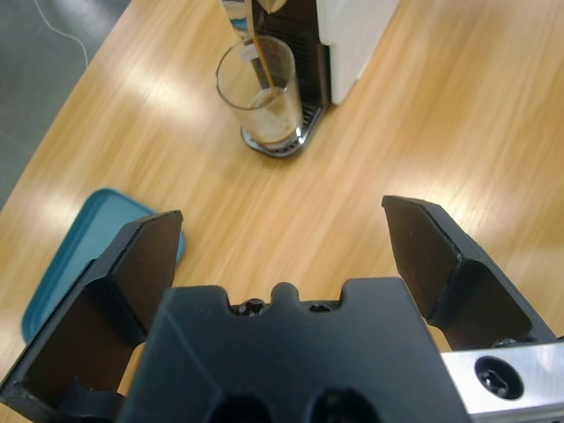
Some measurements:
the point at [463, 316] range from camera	81 mm
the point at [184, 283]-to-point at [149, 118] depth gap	54 mm
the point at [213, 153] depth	345 mm
